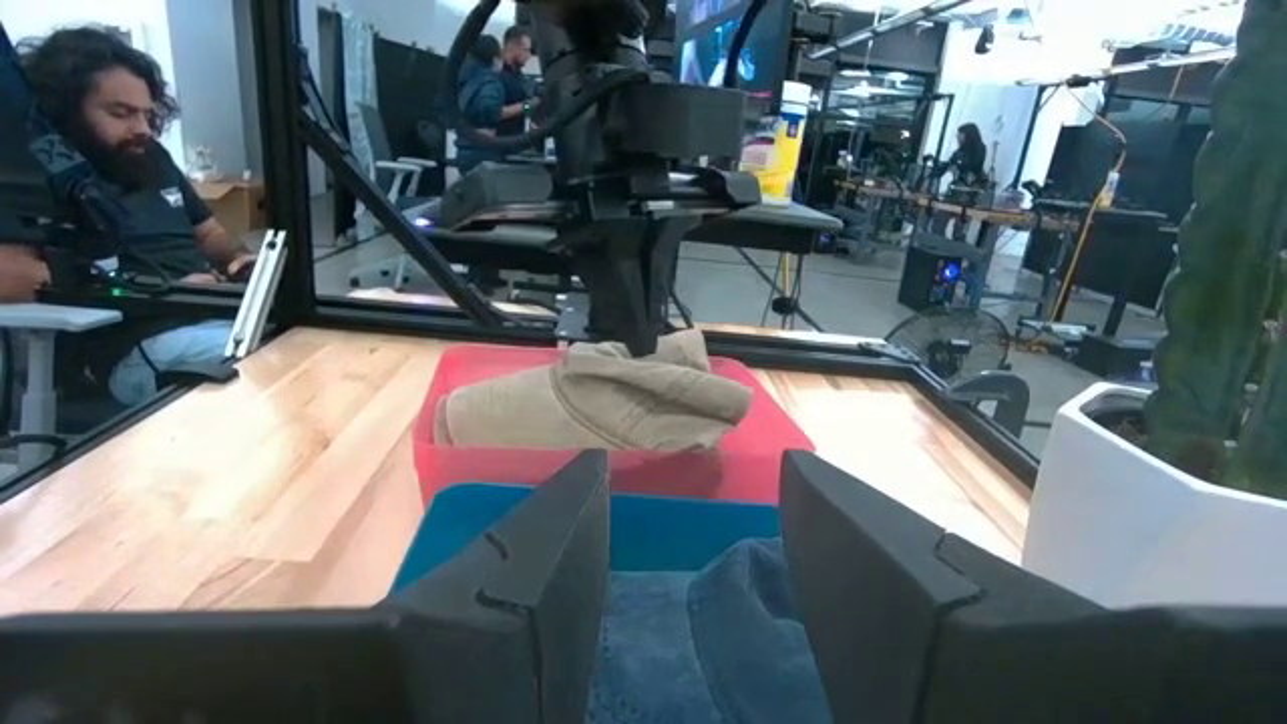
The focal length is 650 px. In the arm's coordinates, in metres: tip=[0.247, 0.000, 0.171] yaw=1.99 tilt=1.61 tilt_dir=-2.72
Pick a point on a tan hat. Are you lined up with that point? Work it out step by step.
Tan hat: pixel (610, 401)
Going straight down, the gripper lands: below the image
Offset right in the image ≈ -0.018 m
Offset up in the image ≈ 0.295 m
Image right, in the arm's axes = (cos(yaw), sin(yaw)) = (cos(1.99), sin(1.99)) = (-0.407, 0.913)
Image up, in the arm's axes = (-sin(yaw), cos(yaw)) = (-0.913, -0.407)
Move = offset right · image right + offset up · image up = -0.018 · (-0.407, 0.913) + 0.295 · (-0.913, -0.407) = (-0.262, -0.136) m
Target = tip + move = (0.247, 0.000) + (-0.262, -0.136) = (-0.015, -0.136) m
Length of the move = √((-0.262)² + (-0.136)²) = 0.295 m
Lined up (within 0.02 m)? 0.295 ≥ 0.02, so no
